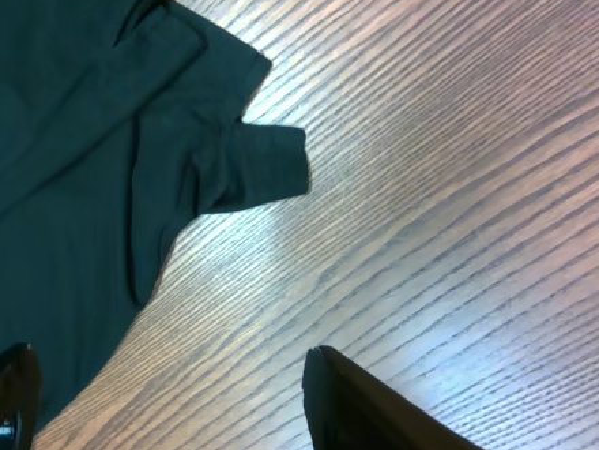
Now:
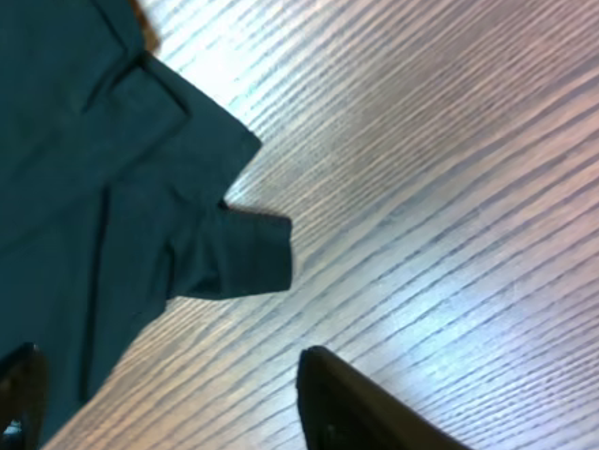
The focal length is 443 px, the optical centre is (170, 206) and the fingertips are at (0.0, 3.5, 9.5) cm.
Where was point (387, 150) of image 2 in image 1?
[394, 178]
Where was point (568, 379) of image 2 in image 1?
[566, 393]
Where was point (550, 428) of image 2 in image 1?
[552, 441]
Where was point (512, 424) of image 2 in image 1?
[516, 436]
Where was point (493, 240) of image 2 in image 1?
[490, 260]
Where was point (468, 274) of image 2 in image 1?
[470, 291]
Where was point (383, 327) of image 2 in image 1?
[392, 339]
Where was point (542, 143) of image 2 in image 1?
[530, 175]
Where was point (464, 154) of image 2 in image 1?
[462, 183]
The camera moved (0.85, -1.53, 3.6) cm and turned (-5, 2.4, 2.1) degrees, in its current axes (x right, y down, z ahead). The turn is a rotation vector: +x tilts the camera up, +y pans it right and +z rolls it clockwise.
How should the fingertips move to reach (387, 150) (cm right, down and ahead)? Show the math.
In image 1: (394, 178)
Lens distortion: small
Corrected for the turn = (394, 178) rotated by (5, -2.4, -2.1) degrees = (371, 132)
Shift in y = 132 − 150 = -18 px
Pixels from centre = 132 − 206 = -74 px
Depth = (focal length × move down − pixels from centre × move ahead) / shift = (443 × (-1.53) − (-74) × 3.6) / (-18) = (-677.79 − (-266.4)) / (-18) = -411.39 / (-18) = 22.9 cm
Right of the camera = (x − centre x) × depth / focal length = (387 − 170) × 22.9 / 443 = 11.2 cm
Down from the camera = (y − centre y) × depth / focal length = (150 − 206) × 22.9 / 443 = -2.9 cm
Offset = (right, down, depth) − fingertips = (11.2, -2.9, 22.9) − (0.0, 3.5, 9.5) = (11.2, -6.4, 13.4) cm
If I closed now, would that point be between the fingertips? no
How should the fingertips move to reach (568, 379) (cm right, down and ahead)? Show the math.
In image 1: (566, 393)
Lens distortion: small
Corrected for the turn = (566, 393) rotated by (5, -2.4, -2.1) degrees = (528, 330)
Shift in y = 330 − 379 = -49 px
Pixels from centre = 330 − 206 = 124 px
Depth = (focal length × move down − pixels from centre × move ahead) / shift = (443 × (-1.53) − 124 × 3.6) / (-49) = (-677.79 − 446.4) / (-49) = -1124.19 / (-49) = 22.9 cm
Right of the camera ≈ 20.8 cm
Down from the camera ≈ 9.0 cm
Offset = (right, down, depth) − fingertips = (20.8, 9.0, 22.9) − (0.0, 3.5, 9.5) = (20.8, 5.5, 13.4) cm
If I closed now, would that point be between the fingertips? no
